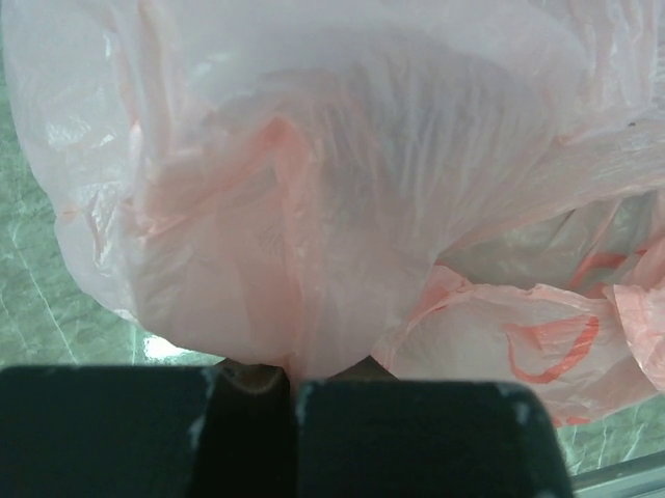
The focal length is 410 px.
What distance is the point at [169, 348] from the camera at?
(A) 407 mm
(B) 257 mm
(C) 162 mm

(B) 257 mm

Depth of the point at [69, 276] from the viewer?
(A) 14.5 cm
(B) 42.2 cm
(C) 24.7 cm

(C) 24.7 cm

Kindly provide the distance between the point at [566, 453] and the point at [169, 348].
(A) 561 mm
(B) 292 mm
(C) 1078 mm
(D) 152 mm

(B) 292 mm

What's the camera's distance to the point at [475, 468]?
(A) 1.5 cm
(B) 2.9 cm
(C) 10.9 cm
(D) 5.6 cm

(B) 2.9 cm

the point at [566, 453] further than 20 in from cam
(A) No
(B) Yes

(A) No

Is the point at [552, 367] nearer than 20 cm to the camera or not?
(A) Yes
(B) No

(B) No

